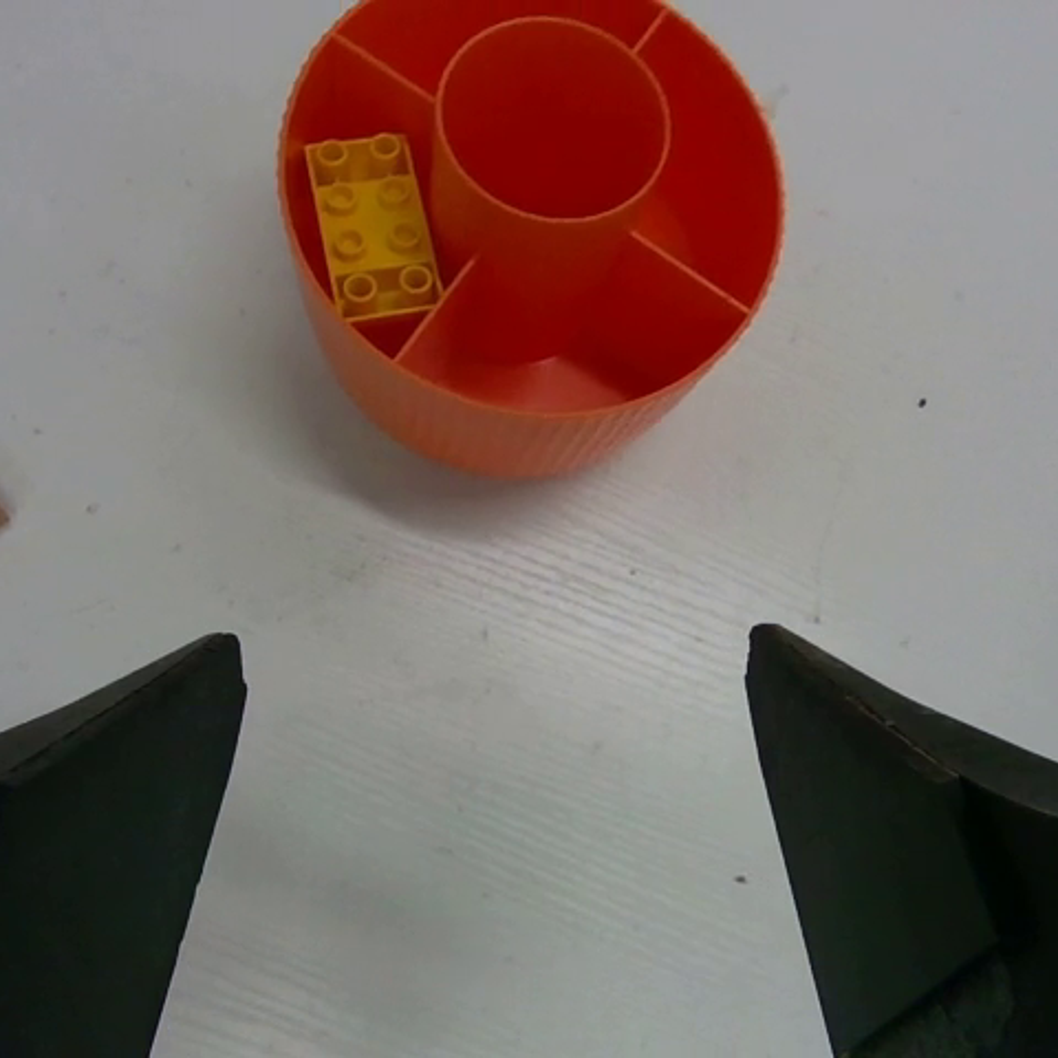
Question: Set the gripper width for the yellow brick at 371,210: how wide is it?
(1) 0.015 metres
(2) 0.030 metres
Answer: 2

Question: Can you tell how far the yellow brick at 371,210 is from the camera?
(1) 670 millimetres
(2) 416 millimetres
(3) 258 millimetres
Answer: 3

